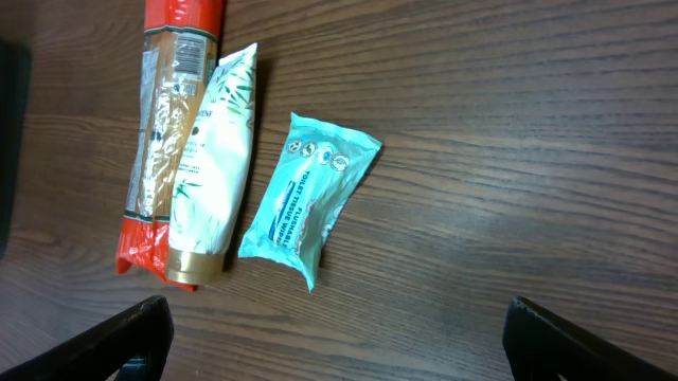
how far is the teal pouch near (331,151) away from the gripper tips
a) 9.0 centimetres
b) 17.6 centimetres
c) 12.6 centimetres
b)
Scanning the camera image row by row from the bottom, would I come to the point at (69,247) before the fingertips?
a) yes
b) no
b)
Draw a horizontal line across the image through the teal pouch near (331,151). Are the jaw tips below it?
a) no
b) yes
b)
